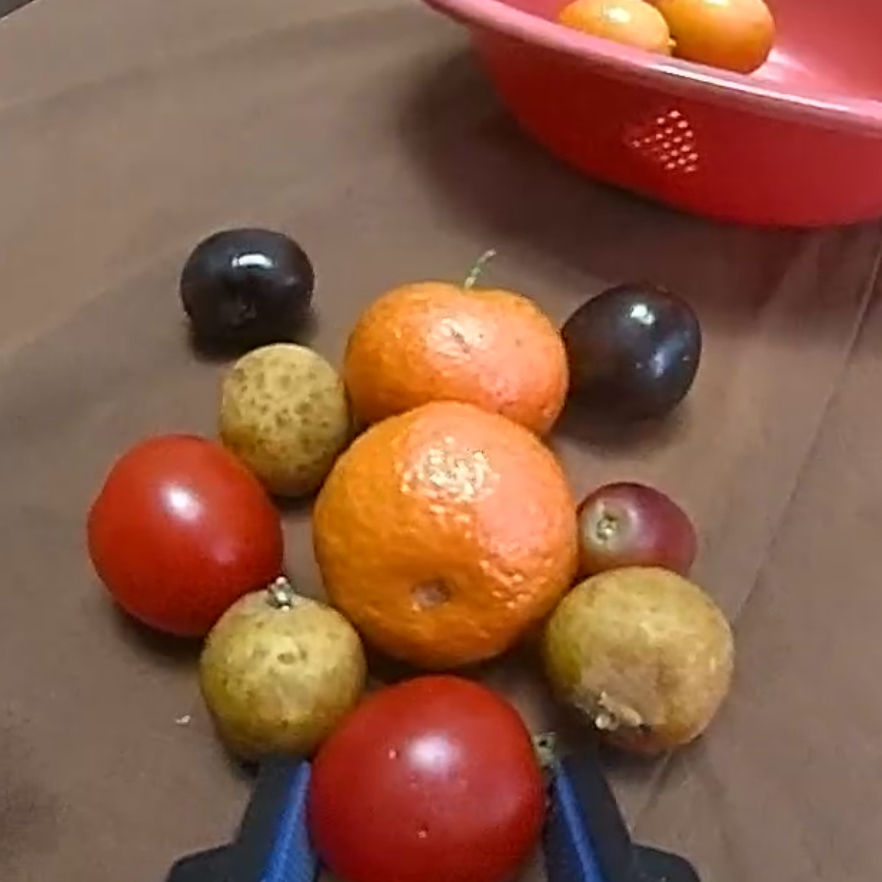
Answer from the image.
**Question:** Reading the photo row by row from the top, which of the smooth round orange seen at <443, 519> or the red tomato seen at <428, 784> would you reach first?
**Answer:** the smooth round orange

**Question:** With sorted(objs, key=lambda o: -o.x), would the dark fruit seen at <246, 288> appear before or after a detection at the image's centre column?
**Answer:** after

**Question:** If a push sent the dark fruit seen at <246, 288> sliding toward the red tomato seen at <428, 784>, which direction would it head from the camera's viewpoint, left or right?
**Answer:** right

